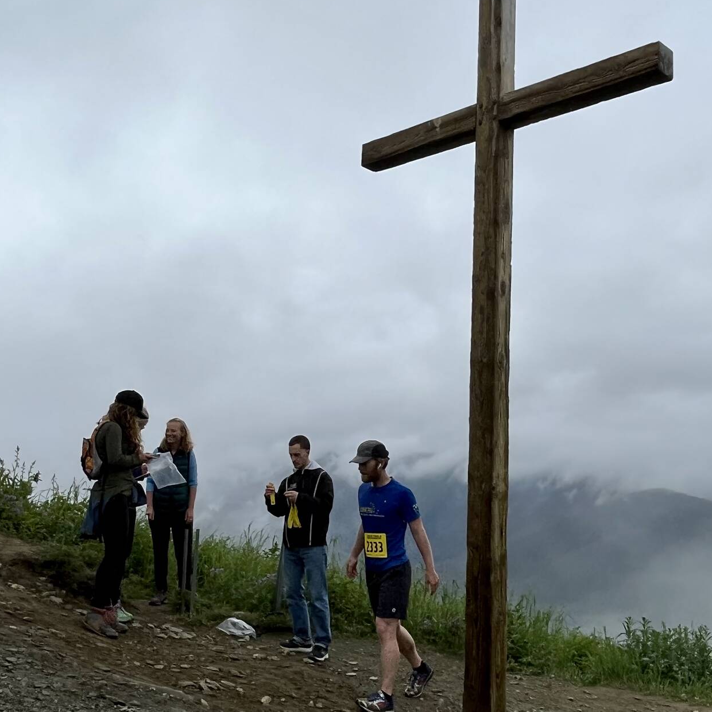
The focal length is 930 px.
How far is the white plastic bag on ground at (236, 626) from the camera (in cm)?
921.1
